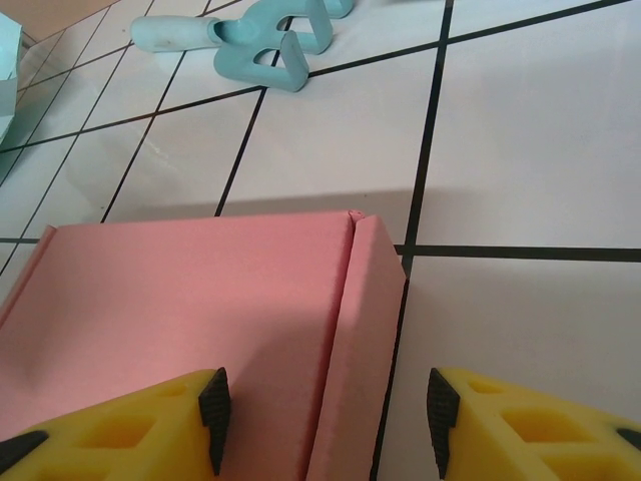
Operator: Distance between end-effector fingertips and the pink paper box at 116,310? I need it in cm.
Robot: 7.9 centimeters
